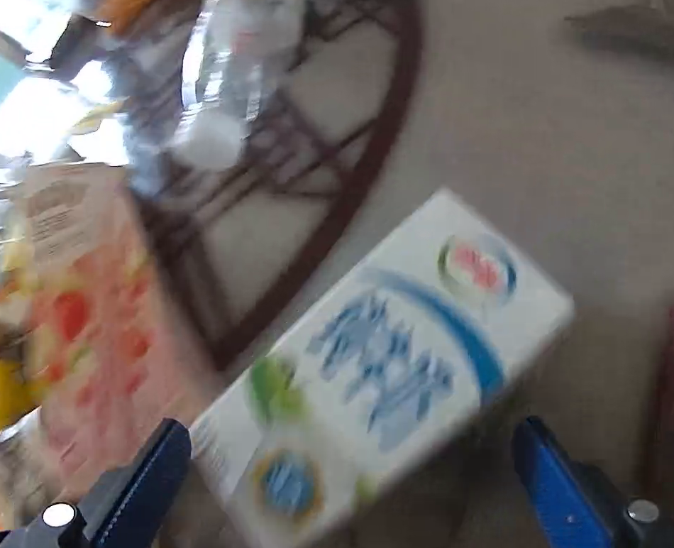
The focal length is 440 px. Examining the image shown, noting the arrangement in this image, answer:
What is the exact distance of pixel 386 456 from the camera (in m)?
0.101

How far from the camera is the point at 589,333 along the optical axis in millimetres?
123

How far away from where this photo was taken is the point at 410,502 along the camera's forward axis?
12.9 centimetres

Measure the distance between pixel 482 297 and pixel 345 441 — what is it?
0.166 ft

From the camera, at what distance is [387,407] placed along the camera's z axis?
0.105 meters

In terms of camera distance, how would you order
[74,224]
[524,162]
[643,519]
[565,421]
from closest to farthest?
[643,519] < [565,421] < [524,162] < [74,224]

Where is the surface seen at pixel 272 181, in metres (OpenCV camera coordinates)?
(-0.030, -0.044, 0.201)

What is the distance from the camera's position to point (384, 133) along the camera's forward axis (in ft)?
0.602

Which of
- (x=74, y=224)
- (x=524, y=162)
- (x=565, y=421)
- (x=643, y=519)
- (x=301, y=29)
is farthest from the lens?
(x=301, y=29)

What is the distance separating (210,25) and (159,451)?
0.683 ft

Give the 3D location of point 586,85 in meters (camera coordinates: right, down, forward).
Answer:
(0.104, -0.082, 0.151)

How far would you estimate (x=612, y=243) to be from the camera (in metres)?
0.129

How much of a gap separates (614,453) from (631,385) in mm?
22

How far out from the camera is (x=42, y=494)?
155 mm

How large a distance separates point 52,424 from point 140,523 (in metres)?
0.099

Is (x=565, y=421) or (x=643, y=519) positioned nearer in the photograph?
(x=643, y=519)

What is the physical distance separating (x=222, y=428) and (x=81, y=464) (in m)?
0.075

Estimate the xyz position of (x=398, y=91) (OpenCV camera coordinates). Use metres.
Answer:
(0.028, -0.084, 0.188)

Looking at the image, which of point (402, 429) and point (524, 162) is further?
point (524, 162)

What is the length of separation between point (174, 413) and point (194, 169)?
137 mm

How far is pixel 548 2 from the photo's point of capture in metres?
0.173

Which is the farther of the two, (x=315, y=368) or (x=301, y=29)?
(x=301, y=29)

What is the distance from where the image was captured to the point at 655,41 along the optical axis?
14.2 cm
